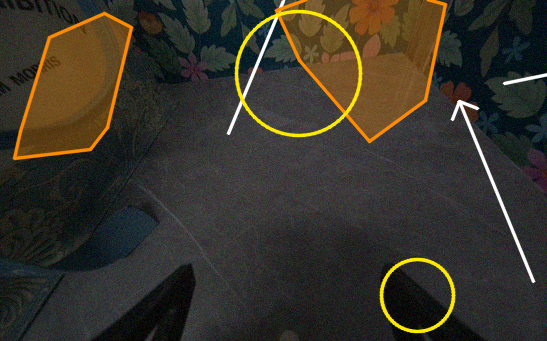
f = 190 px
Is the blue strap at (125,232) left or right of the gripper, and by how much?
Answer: Left: 15.6 centimeters
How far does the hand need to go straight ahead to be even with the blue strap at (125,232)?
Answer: 7.8 centimeters
